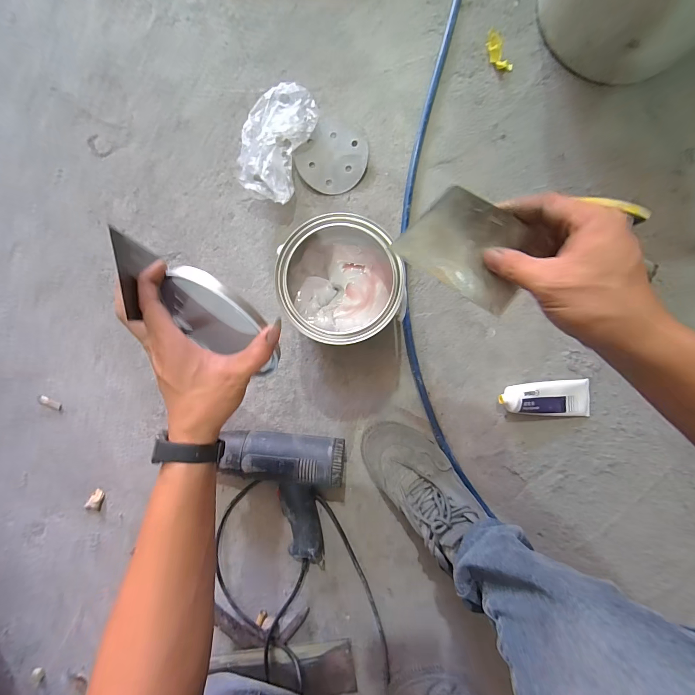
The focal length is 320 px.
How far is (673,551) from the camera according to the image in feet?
1.671

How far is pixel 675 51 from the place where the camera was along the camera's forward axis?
444 millimetres

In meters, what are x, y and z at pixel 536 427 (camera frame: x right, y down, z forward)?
(0.295, 0.125, 0.507)

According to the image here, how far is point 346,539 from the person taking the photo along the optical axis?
514 mm

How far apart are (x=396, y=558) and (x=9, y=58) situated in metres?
1.052

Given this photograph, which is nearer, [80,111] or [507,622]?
[507,622]

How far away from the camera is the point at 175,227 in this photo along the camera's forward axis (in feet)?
1.767

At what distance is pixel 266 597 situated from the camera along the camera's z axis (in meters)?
0.533

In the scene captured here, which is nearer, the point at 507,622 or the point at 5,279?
the point at 507,622

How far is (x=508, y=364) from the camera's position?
20.48 inches

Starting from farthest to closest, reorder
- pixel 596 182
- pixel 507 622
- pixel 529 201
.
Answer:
pixel 596 182 > pixel 507 622 > pixel 529 201

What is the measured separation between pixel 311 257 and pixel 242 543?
1.541 feet

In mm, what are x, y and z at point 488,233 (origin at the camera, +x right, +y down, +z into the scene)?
(116, -94, 269)

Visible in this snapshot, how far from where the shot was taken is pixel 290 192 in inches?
20.03

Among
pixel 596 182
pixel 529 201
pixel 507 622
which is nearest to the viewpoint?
pixel 529 201

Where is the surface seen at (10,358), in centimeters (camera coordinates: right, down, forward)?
(-56.4, 1.9, 54.4)

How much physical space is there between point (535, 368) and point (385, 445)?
27.1 centimetres

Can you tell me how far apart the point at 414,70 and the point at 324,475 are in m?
0.636

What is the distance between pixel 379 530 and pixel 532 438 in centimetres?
28.3

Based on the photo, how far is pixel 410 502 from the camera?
0.450m

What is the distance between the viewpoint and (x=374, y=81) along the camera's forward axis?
1.705ft

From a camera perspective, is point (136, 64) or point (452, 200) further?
point (136, 64)

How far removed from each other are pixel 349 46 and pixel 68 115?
1.567ft
